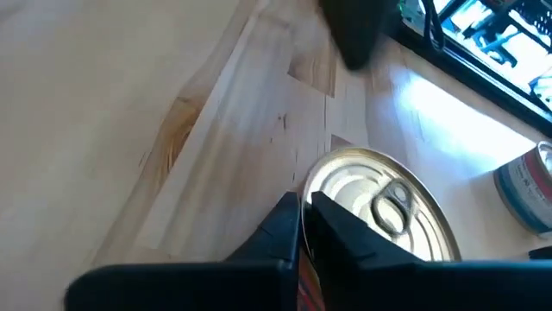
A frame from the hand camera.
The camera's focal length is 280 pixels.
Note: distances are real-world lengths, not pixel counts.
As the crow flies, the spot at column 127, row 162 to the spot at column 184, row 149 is 2.4 cm.
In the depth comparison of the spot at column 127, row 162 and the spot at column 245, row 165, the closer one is the spot at column 127, row 162.
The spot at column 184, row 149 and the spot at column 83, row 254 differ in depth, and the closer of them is the spot at column 83, row 254.
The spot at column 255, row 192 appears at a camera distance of 13.5 cm.
